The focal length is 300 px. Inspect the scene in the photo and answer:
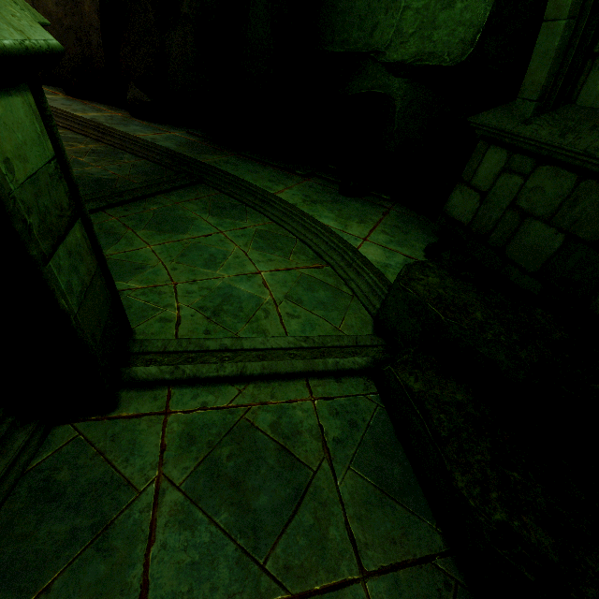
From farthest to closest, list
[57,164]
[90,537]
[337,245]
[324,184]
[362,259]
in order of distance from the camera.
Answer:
[324,184], [337,245], [362,259], [57,164], [90,537]

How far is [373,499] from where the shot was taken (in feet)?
6.98

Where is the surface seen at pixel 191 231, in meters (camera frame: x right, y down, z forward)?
(-1.67, -1.05, 4.62)

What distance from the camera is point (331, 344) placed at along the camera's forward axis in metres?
3.16

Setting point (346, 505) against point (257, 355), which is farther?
point (257, 355)

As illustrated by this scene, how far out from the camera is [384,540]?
1947 mm

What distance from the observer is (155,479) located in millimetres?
1971

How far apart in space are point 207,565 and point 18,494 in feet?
3.95

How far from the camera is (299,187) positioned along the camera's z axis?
6469 mm

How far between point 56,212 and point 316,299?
8.92 feet

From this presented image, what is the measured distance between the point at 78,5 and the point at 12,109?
1027 centimetres

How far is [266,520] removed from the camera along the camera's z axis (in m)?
1.91

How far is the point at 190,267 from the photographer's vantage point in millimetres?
3893

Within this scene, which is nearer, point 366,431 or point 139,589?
point 139,589

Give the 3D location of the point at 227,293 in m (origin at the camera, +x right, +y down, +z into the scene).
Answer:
(-0.87, -0.07, 3.62)

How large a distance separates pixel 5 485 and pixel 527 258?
5.70 metres

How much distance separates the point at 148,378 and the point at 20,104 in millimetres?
1891

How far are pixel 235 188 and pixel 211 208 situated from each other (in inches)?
35.4

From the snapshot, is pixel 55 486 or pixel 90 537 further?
pixel 55 486

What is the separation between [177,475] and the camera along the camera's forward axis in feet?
6.60

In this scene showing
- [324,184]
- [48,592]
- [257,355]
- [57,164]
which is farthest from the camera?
[324,184]

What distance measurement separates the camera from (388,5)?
4.53 metres

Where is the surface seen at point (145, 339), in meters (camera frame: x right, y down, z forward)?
(-1.42, 0.37, 2.76)
